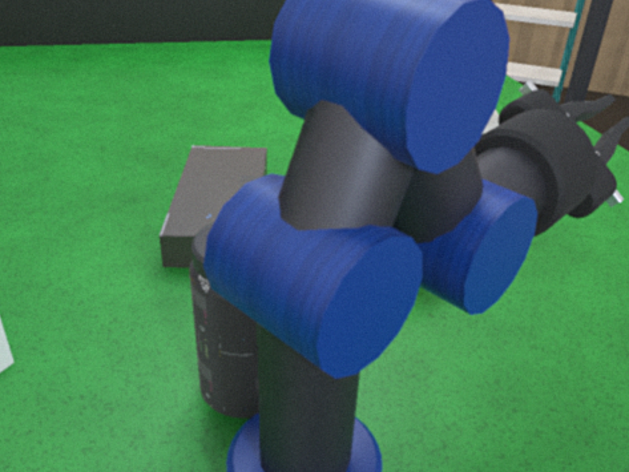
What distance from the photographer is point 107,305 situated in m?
0.519

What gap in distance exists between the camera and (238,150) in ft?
2.304

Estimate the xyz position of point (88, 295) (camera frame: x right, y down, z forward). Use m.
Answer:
(-0.189, 0.050, 0.528)

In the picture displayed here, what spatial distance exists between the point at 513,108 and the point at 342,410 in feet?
0.789

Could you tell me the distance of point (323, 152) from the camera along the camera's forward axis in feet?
0.828

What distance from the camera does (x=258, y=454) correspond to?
35.4 cm

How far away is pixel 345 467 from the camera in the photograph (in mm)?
339

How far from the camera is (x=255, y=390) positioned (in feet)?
1.315

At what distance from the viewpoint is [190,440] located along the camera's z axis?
404 mm

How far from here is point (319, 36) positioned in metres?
0.245

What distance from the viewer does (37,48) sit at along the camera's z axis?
1.108 meters

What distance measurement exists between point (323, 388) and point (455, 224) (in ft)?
0.336

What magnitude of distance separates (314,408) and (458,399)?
0.180 meters

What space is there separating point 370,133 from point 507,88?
870 mm

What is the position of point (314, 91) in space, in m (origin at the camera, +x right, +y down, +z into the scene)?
(0.000, -0.059, 0.255)

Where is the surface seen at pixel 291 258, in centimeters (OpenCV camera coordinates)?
(-0.9, 0.9, 25.3)

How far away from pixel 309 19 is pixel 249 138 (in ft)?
1.884
